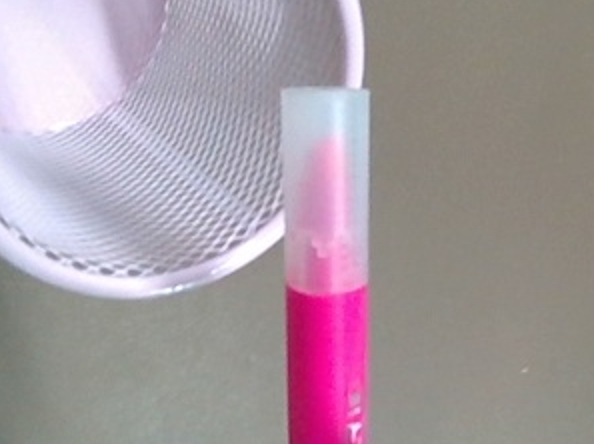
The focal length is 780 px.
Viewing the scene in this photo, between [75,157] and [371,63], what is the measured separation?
12.6 centimetres

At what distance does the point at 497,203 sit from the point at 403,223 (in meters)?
0.063

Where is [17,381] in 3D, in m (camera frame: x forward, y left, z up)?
(0.272, 0.094, -0.054)

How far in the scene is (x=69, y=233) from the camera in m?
0.178

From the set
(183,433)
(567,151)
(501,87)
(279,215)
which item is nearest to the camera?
(279,215)

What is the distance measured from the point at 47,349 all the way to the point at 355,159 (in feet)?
0.593

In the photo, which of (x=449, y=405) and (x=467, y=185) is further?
(x=449, y=405)

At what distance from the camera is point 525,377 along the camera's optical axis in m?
0.473

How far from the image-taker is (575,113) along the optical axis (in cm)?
39.2

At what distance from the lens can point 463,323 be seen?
41.1cm

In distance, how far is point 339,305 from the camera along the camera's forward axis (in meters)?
0.133

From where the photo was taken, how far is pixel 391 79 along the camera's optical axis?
312mm

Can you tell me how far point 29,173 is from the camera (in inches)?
8.33

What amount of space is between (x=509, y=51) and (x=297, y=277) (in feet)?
0.809

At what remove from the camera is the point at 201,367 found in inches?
12.47

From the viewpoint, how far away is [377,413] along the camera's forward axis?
399 millimetres

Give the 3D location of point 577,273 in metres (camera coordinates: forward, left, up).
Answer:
(0.460, -0.172, -0.031)

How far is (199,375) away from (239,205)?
0.470 feet

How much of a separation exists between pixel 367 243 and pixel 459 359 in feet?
1.005

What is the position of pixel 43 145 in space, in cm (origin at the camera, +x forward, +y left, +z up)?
(23.4, 7.3, 2.2)

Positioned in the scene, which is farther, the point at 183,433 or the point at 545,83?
the point at 545,83

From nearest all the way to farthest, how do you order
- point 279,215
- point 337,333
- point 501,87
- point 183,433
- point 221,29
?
point 337,333 → point 279,215 → point 221,29 → point 183,433 → point 501,87

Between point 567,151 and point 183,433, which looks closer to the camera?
point 183,433
